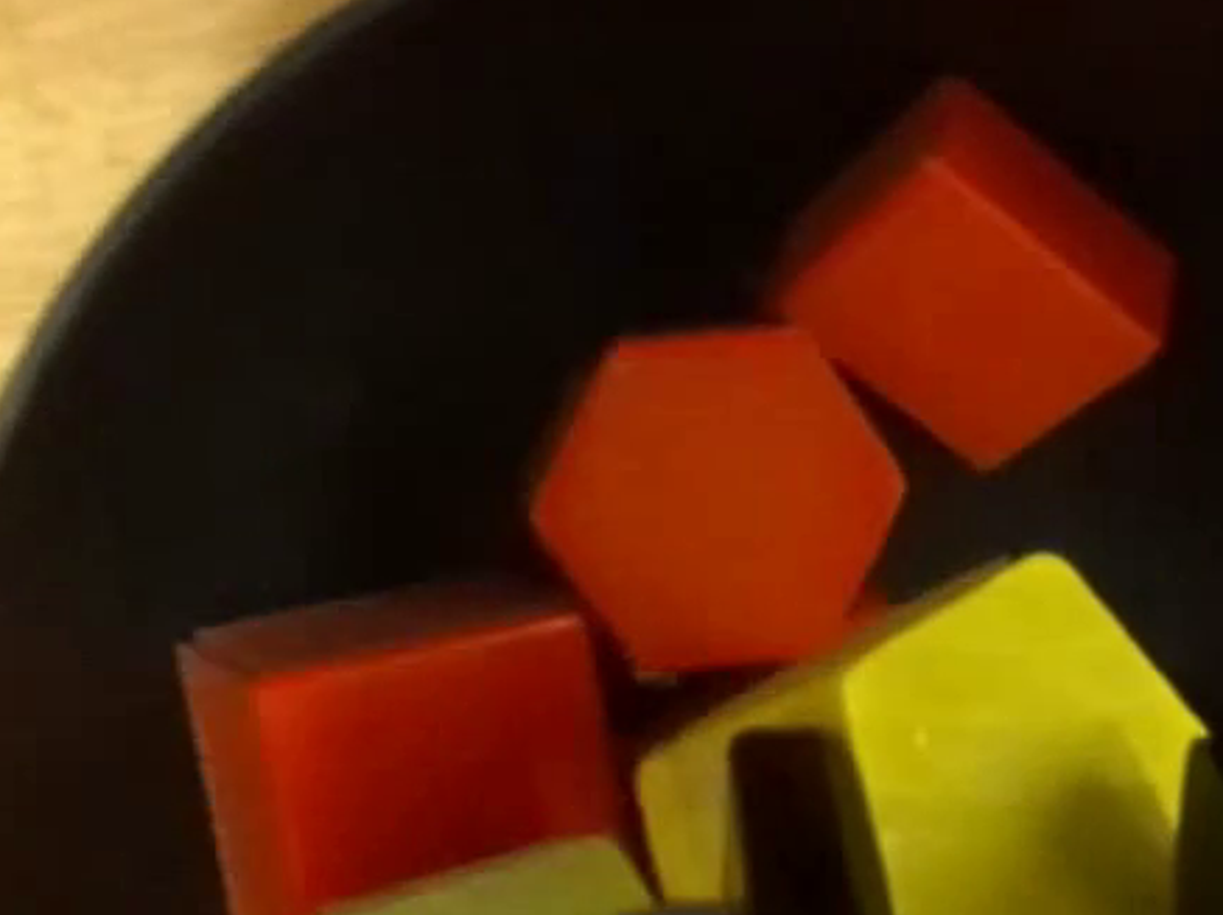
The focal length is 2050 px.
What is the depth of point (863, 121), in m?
0.211
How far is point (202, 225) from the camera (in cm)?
17.8
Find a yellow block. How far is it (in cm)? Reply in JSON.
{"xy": [1036, 762], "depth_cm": 17.1}
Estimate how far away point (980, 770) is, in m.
0.169
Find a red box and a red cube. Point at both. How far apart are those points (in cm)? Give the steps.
Red box: at (440, 762), depth ≈ 19.7 cm
Red cube: at (978, 303), depth ≈ 20.9 cm
Offset across the image ≈ 7.1 cm
Depth offset = 20.9 - 19.7 = 1.2 cm
Straight-line distance = sqrt(offset across the image^2 + depth offset^2) = sqrt(7.1^2 + 1.2^2) = 7.2 cm
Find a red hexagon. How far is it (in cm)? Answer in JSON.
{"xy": [720, 499], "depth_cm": 21.1}
